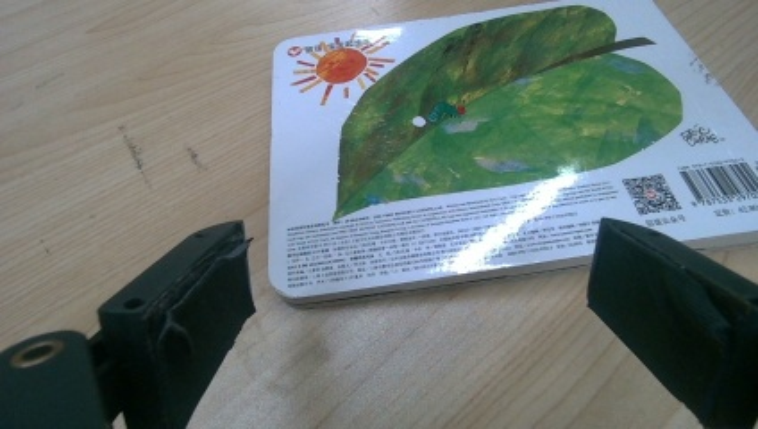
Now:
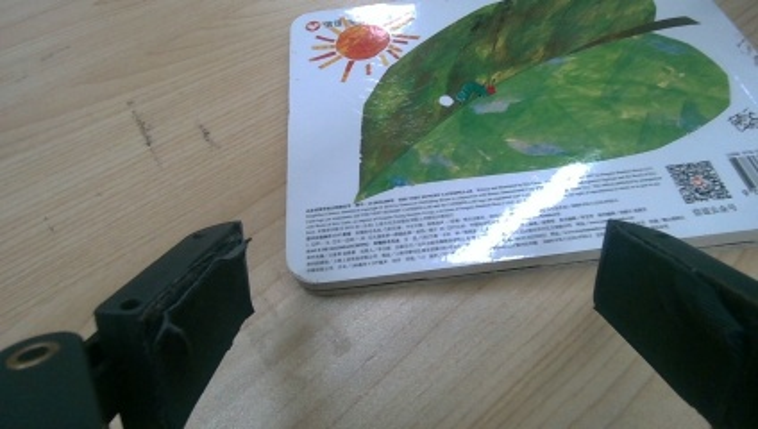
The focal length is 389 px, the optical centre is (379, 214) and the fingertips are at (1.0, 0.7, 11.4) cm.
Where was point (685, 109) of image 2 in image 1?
[641, 126]
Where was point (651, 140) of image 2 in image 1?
[609, 155]
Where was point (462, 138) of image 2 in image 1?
[433, 157]
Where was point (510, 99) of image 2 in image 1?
[479, 118]
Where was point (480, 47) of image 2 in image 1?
[451, 69]
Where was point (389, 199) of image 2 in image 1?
[364, 216]
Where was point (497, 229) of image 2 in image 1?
[465, 243]
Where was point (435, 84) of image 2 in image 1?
[409, 106]
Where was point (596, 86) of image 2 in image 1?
[559, 105]
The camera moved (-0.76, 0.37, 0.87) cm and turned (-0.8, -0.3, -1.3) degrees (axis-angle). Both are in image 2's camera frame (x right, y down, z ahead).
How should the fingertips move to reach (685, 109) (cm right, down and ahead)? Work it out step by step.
Same point in image 1: (641, 126)
Lens distortion: small
Without the rotation = (641, 126) rotated by (0.8, 0.3, 1.3) degrees = (647, 126)
Disparity in x = 647 − 685 = -38 px
Pixels from centre = 647 − 379 = 268 px
Depth = (focal length × move right − pixels from centre × move ahead) ÷ disparity = (389 × (-0.76) − 268 × 0.87) ÷ (-38) = (-295.64 − 233.16) ÷ (-38) = -528.8 ÷ (-38) = 13.9 cm
Right of the camera ≈ 11.1 cm
Down from the camera ≈ -3.8 cm
From the fingertips = (right, down, depth) − fingertips = (11.1, -3.8, 13.9) − (1.0, 0.7, 11.4) = (10.1, -4.5, 2.5) cm
Between the fingers? no
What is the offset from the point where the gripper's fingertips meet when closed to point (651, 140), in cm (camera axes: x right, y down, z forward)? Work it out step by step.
Same point in image 1: (609, 155)
Lens distortion: small
Without the rotation = (609, 155) rotated by (0.8, 0.3, 1.3) degrees = (614, 155)
Disparity in x = 614 − 651 = -37 px
Pixels from centre = 614 − 379 = 235 px
Depth = (focal length × move right − pixels from centre × move ahead) ÷ disparity = (389 × (-0.76) − 235 × 0.87) ÷ (-37) = (-295.64 − 204.45) ÷ (-37) = -500.09 ÷ (-37) = 13.5 cm
Right of the camera = (x − centre x) × depth ÷ focal length = (651 − 379) × 13.5 ÷ 389 = 9.4 cm
Down from the camera = (y − centre y) × depth ÷ focal length = (140 − 214) × 13.5 ÷ 389 = -2.6 cm
From the fingertips = (right, down, depth) − fingertips = (9.4, -2.6, 13.5) − (1.0, 0.7, 11.4) = (8.4, -3.3, 2.1) cm
Between the fingers? no
